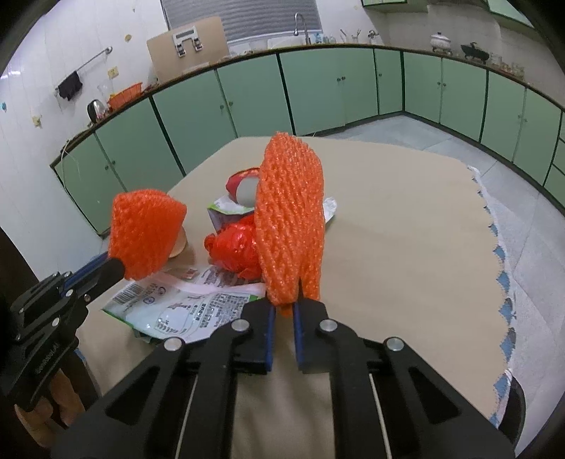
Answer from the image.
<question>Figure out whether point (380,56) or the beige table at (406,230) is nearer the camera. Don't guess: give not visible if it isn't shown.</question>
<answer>the beige table at (406,230)</answer>
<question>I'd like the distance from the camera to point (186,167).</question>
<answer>1.359 m</answer>
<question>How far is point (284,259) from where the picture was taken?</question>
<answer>0.102 m</answer>
